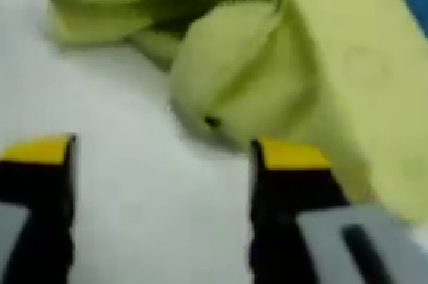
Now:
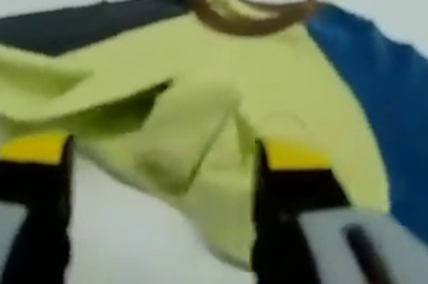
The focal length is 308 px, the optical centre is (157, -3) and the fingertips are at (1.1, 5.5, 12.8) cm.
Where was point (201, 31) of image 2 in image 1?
out of view
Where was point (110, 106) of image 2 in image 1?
[180, 4]
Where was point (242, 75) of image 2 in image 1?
[325, 4]
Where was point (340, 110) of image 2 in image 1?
[418, 58]
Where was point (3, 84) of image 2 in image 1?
out of view
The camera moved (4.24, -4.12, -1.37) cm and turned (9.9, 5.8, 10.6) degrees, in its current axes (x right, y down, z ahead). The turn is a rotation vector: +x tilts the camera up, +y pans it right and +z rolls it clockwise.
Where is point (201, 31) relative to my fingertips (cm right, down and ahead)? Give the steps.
Same point in image 1: out of view, so can't triangulate
Depth ≈ 29.3 cm
Right of the camera = (x − centre x) × depth ÷ focal length = (201 − 157) × 29.3 ÷ 308 = 4.2 cm
Down from the camera = (y − centre y) × depth ÷ focal length = (31 − (-3)) × 29.3 ÷ 308 = 3.2 cm
Offset = (right, down, depth) − fingertips = (4.2, 3.2, 29.3) − (1.1, 5.5, 12.8) = (3.1, -2.3, 16.5) cm
Would closing now pinch that exact spot? no
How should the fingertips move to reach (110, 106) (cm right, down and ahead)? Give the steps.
Same point in image 1: (180, 4)
Lens distortion: small
Corrected for the turn = (180, 4) rotated by (-9.9, -5.8, -10.6) degrees = (155, 56)
Shift in y = 56 − 106 = -50 px
Pixels from centre = 56 − (-3) = 59 px
Depth = (focal length × move down − pixels from centre × move ahead) ÷ shift = (308 × (-4.12) − 59 × (-1.37)) ÷ (-50) = (-1268.96 − (-80.83)) ÷ (-50) = -1188.13 ÷ (-50) = 23.8 cm
Right of the camera ≈ -3.8 cm
Down from the camera ≈ 8.9 cm
Offset = (right, down, depth) − fingertips = (-3.8, 8.9, 23.8) − (1.1, 5.5, 12.8) = (-4.9, 3.4, 11.0) cm
Would closing now pinch that exact spot? no
